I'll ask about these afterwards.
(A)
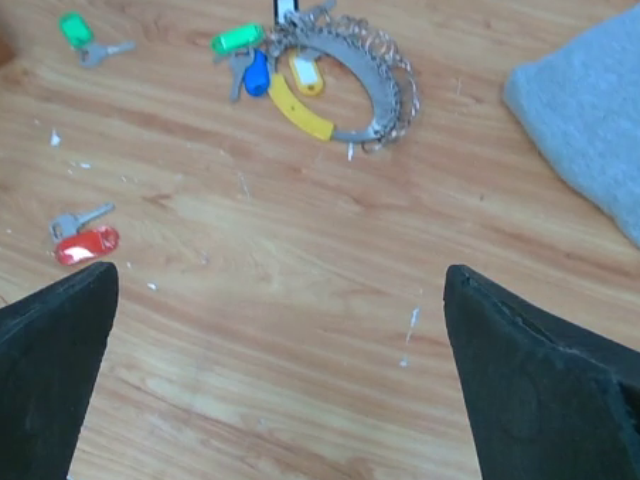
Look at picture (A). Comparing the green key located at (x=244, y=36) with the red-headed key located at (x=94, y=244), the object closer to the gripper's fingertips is the red-headed key.
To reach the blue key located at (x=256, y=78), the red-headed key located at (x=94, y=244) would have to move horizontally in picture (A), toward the right.
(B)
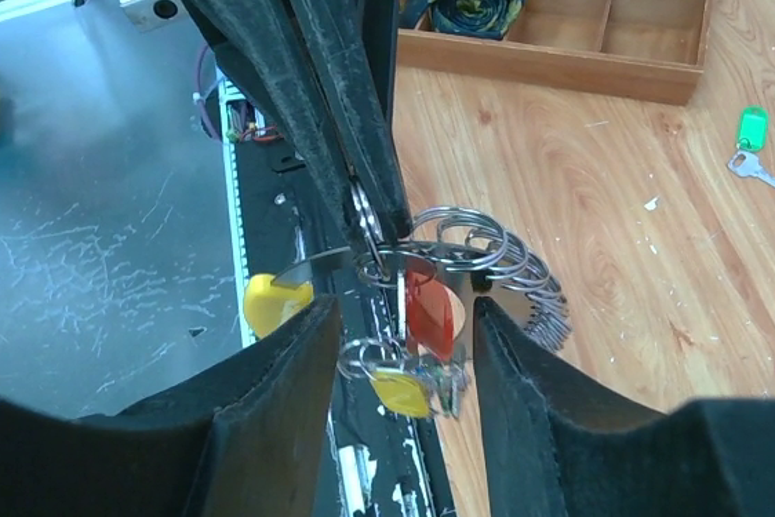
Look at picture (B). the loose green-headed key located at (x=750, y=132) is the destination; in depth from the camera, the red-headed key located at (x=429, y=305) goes farther
